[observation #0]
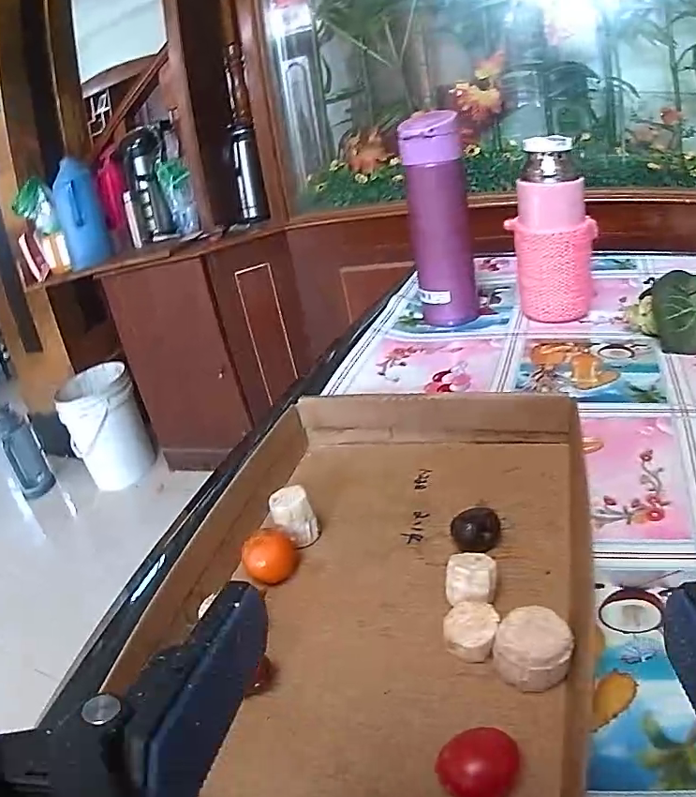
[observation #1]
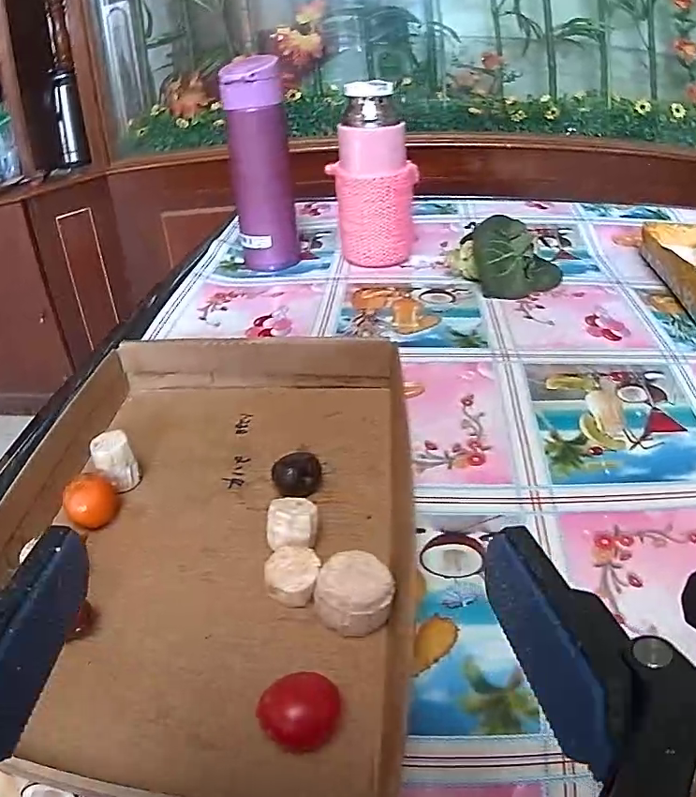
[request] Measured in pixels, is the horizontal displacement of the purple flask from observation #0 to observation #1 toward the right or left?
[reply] left
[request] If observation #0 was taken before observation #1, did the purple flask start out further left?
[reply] no
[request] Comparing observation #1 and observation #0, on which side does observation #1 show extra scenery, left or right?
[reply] right
